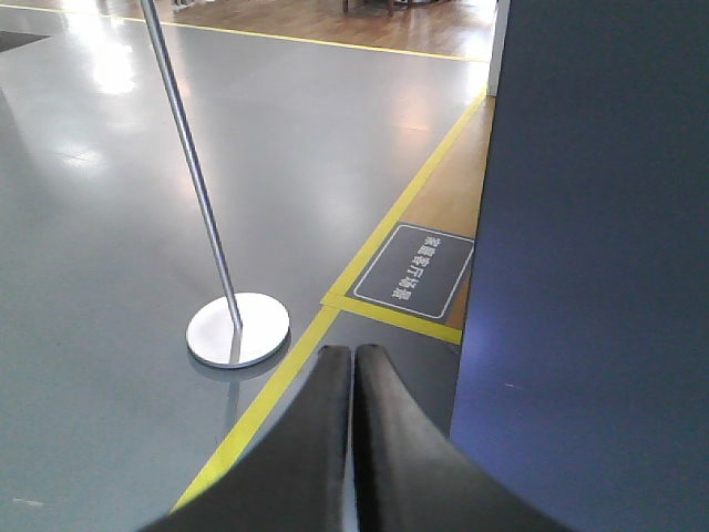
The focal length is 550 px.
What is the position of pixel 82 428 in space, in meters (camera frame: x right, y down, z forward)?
(-0.637, 0.420, 1.306)

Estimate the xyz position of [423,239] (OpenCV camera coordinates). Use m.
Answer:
(0.249, -0.036, 1.931)

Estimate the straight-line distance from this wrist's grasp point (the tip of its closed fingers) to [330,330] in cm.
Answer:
145.7

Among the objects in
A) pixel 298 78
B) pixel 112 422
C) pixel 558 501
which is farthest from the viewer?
pixel 298 78

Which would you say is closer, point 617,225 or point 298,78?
point 617,225

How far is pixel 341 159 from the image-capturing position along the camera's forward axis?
2.484 metres

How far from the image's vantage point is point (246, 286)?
174.1 centimetres

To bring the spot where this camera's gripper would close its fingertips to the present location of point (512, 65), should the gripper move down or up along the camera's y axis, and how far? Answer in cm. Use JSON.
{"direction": "up", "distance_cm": 18.2}

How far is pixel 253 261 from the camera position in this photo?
1.852 meters

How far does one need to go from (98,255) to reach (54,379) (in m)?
0.564

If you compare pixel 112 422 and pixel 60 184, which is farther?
pixel 60 184

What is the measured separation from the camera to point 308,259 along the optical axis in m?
1.850

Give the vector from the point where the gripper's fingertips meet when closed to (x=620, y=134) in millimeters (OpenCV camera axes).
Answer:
(219, -125, 333)

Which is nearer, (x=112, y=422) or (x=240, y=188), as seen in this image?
(x=112, y=422)

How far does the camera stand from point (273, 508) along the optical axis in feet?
0.204

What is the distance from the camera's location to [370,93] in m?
3.192

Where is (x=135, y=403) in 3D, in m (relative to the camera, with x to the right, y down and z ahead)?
(-0.536, 0.379, 1.363)

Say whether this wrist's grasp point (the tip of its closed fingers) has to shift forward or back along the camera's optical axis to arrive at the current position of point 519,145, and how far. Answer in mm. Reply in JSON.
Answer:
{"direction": "forward", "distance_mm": 371}

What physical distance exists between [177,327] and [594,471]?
120.9 centimetres

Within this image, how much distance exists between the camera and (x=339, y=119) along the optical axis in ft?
9.463

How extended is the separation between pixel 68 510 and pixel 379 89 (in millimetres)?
2698

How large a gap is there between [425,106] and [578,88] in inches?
104.20

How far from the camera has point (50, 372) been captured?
57.25 inches

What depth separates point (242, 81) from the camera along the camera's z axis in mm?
3441

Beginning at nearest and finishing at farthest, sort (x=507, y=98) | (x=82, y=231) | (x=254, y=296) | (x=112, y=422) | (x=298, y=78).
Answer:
(x=507, y=98)
(x=112, y=422)
(x=254, y=296)
(x=82, y=231)
(x=298, y=78)

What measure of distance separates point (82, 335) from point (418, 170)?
1.446m

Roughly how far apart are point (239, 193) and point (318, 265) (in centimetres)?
61.9
